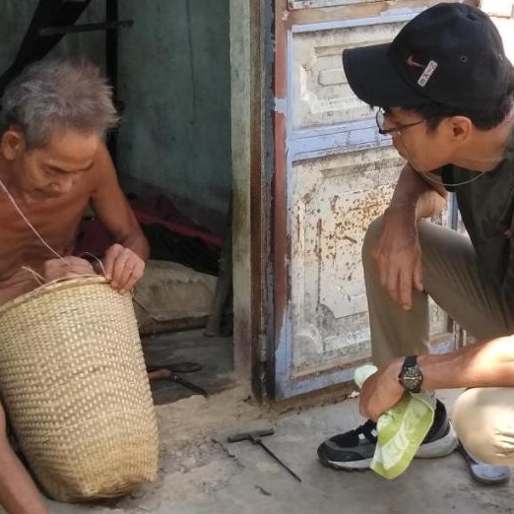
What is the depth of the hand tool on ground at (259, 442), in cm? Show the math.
Endpoints: (225, 439), (302, 481)
Real size ≈ 28.2 cm
Size in pixels = √((302 − 225)² + (481 − 439)²) = 88 px
Focal length ≈ 1180 px
Distance = focal length × real size ÷ size in pixels = 1180 × 28.2 ÷ 88 = 378.1 cm
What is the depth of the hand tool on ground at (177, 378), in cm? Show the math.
Endpoints: (147, 376), (208, 393)
Real size ≈ 21.8 cm
Size in pixels = √((208 − 147)² + (393 − 376)²) = 63 px
Distance = focal length × real size ÷ size in pixels = 1180 × 21.8 ÷ 63 = 408.3 cm
